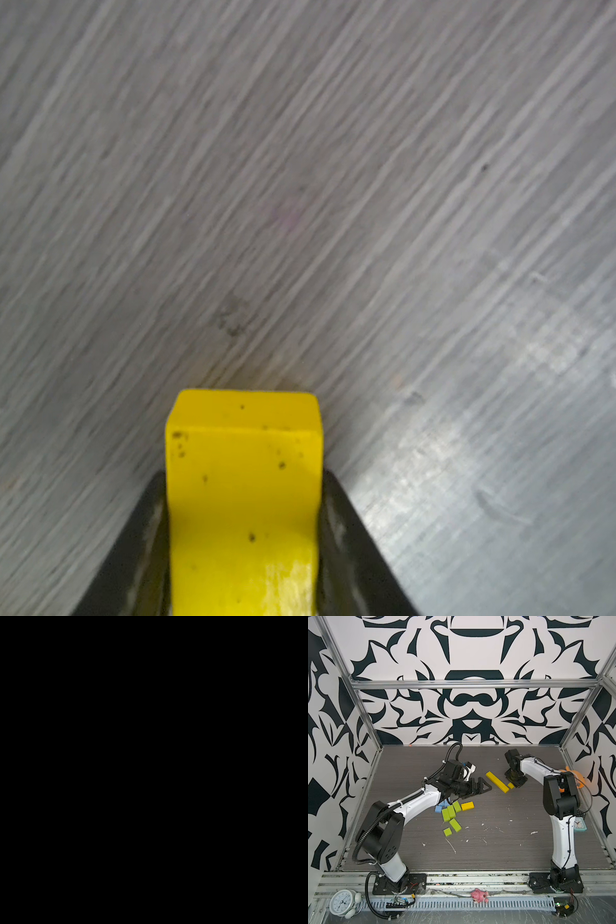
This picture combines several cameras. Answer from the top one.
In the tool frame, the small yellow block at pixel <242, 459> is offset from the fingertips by 3 mm to the left, 21 mm up and 9 mm back.
